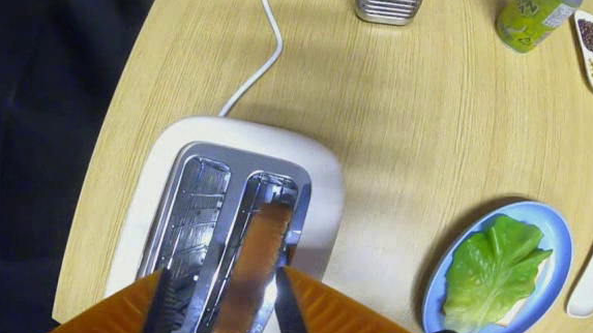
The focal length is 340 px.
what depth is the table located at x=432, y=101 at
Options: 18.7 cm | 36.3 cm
36.3 cm
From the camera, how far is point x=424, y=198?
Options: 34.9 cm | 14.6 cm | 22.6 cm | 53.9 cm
34.9 cm
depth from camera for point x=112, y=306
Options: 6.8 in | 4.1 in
4.1 in
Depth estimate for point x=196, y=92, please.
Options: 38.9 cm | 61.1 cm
38.9 cm
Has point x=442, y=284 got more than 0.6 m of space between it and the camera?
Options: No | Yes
No
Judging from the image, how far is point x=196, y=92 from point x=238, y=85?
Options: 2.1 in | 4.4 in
2.1 in
